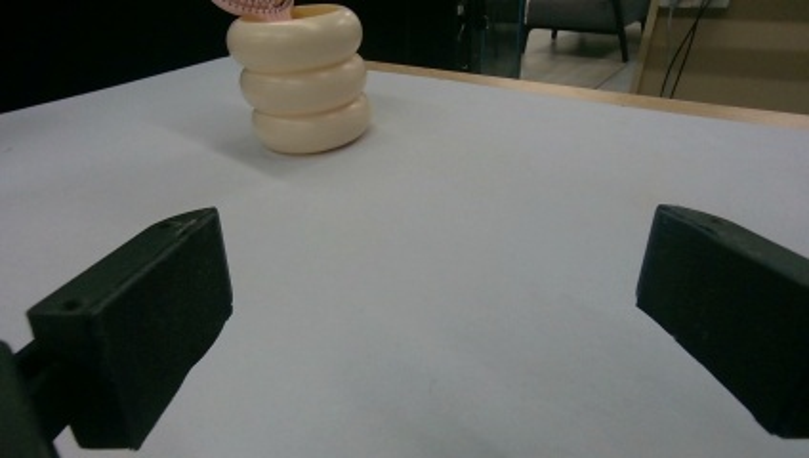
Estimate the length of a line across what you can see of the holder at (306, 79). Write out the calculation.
Physical span ≈ 9.5 cm
Opposite edges: (241, 84), (365, 71)
Span in pixels = √((365 - 241)² + (84 - 71)²) = 125 px
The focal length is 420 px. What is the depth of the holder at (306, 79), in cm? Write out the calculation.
Depth = focal length · physical span / span in pixels = 420 · 9.5 / 125 = 31.9 cm
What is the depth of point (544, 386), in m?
0.153
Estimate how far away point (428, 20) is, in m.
1.453
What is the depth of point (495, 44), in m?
1.765
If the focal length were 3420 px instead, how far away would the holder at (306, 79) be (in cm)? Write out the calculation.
Depth = focal length · physical span / span in pixels = 3420 · 9.5 / 125 = 259.9 cm
